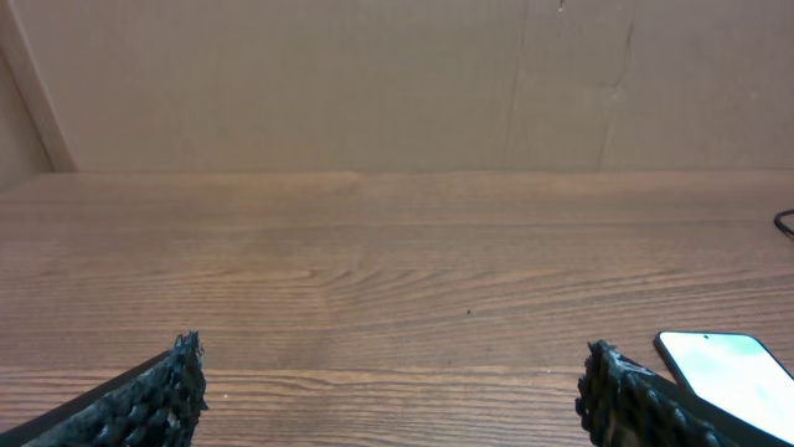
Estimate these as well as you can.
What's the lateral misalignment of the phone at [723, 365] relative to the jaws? right 24 centimeters
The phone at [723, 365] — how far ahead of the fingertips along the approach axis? 14 centimeters
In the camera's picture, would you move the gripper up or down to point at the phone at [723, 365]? down
